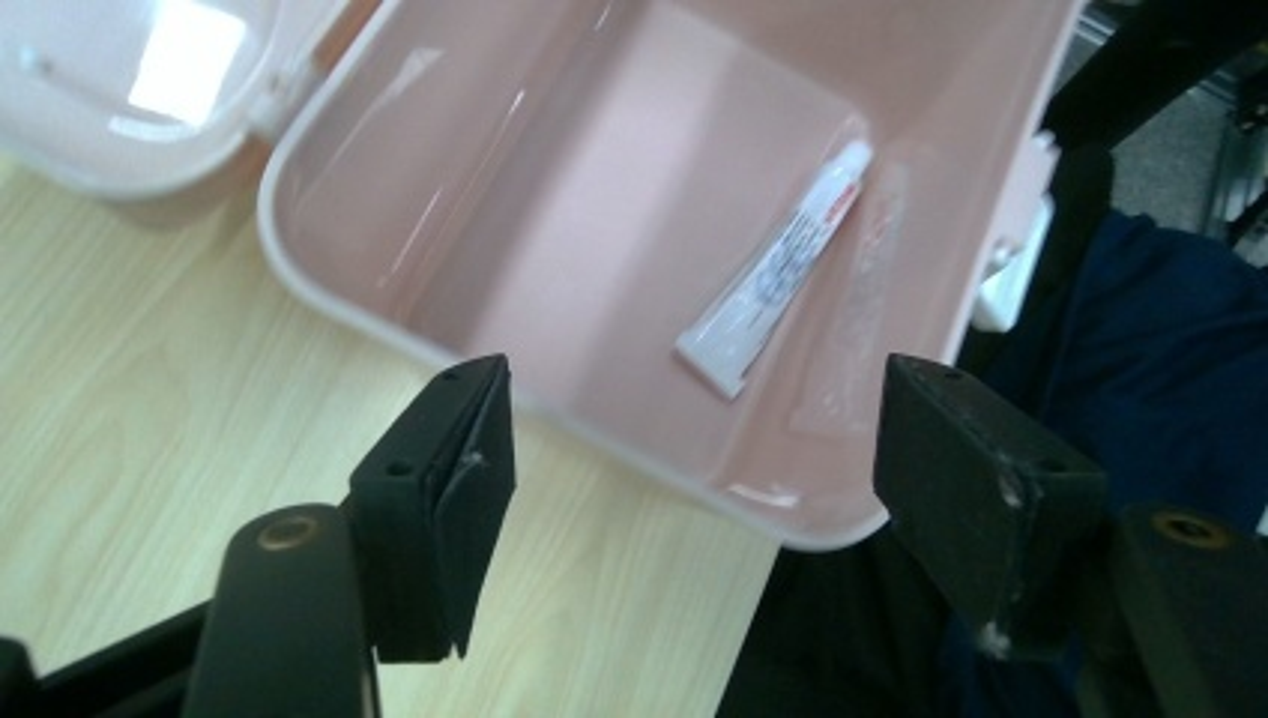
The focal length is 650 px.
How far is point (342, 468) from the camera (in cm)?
24.5
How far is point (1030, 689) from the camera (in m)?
0.320
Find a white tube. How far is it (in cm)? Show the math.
Position in the image: (779, 270)
Edges: (702, 373), (859, 184)
Apparent size = sqrt((859 - 702)**2 + (373 - 184)**2) = 246 px
Real size ~ 11.0 cm
Distance from the camera = focal length * real size / apparent size = 650 * 11.0 / 246 = 29.1 cm
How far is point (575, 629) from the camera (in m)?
0.252
